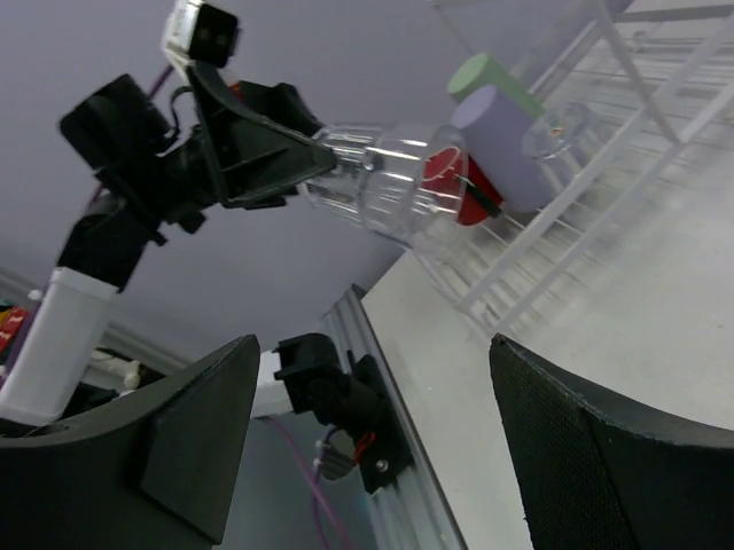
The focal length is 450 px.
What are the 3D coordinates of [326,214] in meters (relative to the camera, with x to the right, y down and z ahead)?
(-0.083, -0.112, 0.752)

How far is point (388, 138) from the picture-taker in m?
0.279

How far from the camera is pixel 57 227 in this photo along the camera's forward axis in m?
0.655

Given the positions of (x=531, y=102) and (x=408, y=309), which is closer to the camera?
(x=531, y=102)

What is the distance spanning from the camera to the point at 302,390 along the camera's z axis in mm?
485

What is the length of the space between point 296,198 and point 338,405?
0.361 meters

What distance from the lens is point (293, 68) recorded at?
0.636 m

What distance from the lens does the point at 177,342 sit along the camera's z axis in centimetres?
79.4

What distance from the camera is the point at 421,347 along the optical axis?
587 millimetres

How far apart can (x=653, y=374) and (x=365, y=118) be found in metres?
0.525

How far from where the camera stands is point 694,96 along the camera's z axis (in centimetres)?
47.4

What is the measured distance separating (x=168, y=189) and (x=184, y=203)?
1.7 centimetres

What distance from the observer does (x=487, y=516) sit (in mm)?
394

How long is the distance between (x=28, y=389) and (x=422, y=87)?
625 millimetres

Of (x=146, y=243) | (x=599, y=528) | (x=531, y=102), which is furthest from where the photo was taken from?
(x=531, y=102)

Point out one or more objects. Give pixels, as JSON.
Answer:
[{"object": "held glass", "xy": [396, 183]}]

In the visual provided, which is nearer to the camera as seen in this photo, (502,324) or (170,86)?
(502,324)

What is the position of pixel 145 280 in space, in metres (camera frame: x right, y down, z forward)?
(-0.375, -0.003, 0.727)
